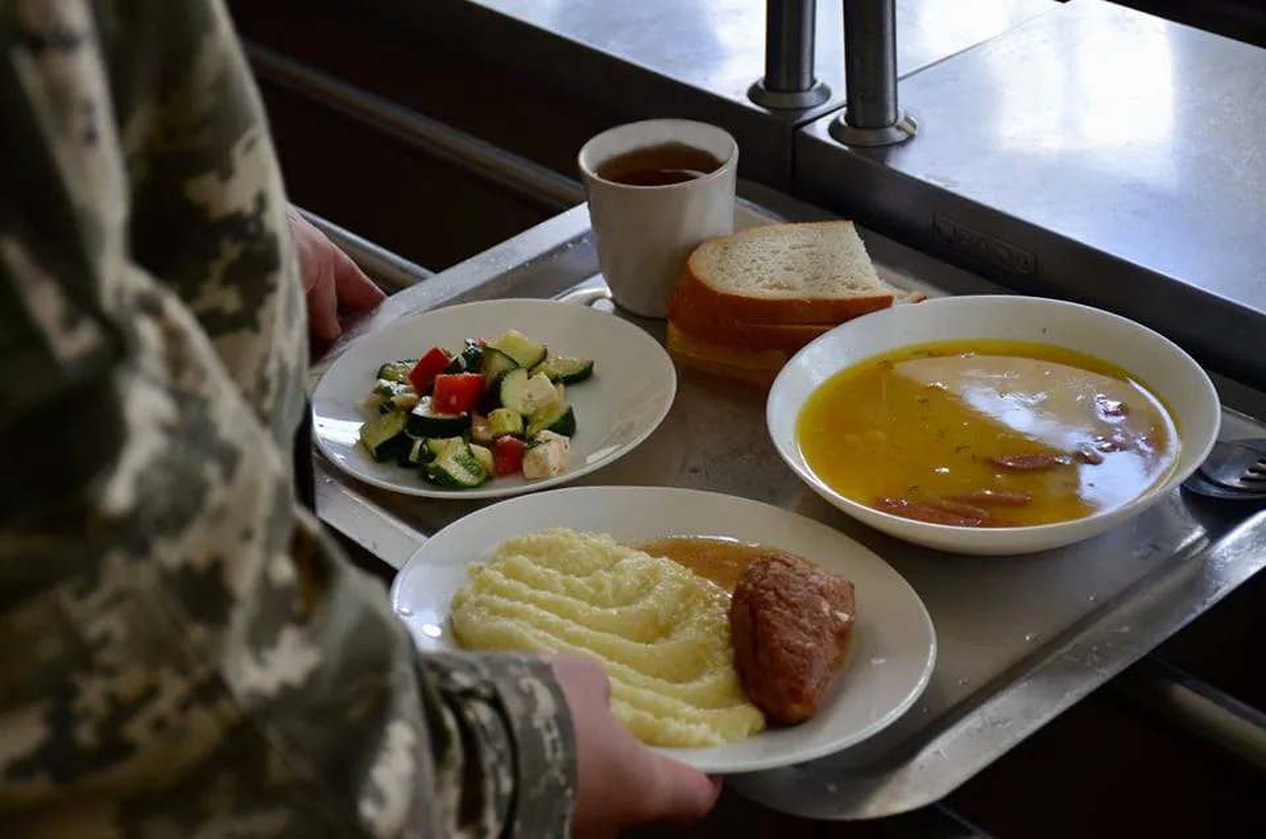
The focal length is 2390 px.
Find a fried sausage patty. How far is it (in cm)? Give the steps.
Location: (789, 633)
Edges: (785, 724), (793, 556)
Apparent size = sqrt((793 - 785)^2 + (724 - 556)^2) = 168 px
Physical size ≈ 6.9 cm
Depth = focal length * physical size / apparent size = 2390 * 6.9 / 168 = 98.2 cm
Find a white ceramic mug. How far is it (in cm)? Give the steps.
Location: (656, 213)
Edges: (624, 308), (685, 120)
Apparent size = sqrt((685 - 624)^2 + (308 - 120)^2) = 198 px
Physical size ≈ 10.3 cm
Depth = focal length * physical size / apparent size = 2390 * 10.3 / 198 = 124.3 cm
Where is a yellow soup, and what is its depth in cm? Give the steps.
Location: (987, 433)
Edges: (797, 430), (1176, 438)
Apparent size = sqrt((1176 - 797)^2 + (438 - 430)^2) = 379 px
Physical size ≈ 17.6 cm
Depth = focal length * physical size / apparent size = 2390 * 17.6 / 379 = 111.0 cm
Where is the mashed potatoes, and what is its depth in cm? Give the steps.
Location: (616, 629)
Edges: (476, 566), (764, 719)
Apparent size = sqrt((764 - 476)^2 + (719 - 566)^2) = 326 px
Physical size ≈ 13.7 cm
Depth = focal length * physical size / apparent size = 2390 * 13.7 / 326 = 100.4 cm
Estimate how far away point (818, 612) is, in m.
0.99
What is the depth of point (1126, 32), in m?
1.47
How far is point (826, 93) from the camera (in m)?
1.43
